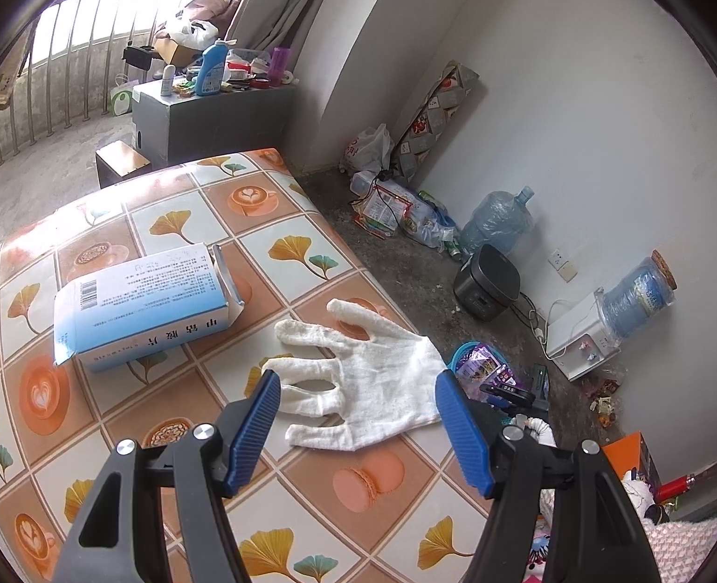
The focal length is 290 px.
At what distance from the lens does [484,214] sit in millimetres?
1192

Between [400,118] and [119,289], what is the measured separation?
1544mm

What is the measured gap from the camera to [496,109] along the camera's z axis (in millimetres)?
1080

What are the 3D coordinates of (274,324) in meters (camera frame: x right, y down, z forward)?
(-0.071, 0.028, 0.236)

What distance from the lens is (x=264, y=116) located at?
3.024ft

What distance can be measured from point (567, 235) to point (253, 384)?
59.49 inches

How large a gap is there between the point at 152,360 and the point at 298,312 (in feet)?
0.441

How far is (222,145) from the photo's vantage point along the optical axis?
84.9 centimetres

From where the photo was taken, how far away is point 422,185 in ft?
5.052

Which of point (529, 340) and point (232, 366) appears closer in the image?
point (232, 366)

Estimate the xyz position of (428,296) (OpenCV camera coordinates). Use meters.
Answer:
(0.265, 0.018, 1.072)

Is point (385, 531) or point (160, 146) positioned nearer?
point (385, 531)

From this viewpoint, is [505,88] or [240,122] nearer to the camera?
[240,122]

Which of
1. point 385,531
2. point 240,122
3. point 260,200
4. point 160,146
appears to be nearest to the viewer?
point 385,531

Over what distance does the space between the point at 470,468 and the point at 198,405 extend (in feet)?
0.596

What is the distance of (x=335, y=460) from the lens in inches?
7.34

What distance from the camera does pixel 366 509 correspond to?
16.9 centimetres

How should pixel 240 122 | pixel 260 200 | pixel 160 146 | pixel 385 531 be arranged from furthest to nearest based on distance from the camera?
pixel 240 122, pixel 160 146, pixel 260 200, pixel 385 531

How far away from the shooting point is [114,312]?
0.150m

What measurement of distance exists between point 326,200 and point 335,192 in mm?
100

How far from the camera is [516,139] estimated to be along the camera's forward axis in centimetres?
109.9

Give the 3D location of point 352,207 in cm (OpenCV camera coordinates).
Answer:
(-2.5, -36.6, 122.2)

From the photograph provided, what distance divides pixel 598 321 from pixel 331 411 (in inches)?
53.58
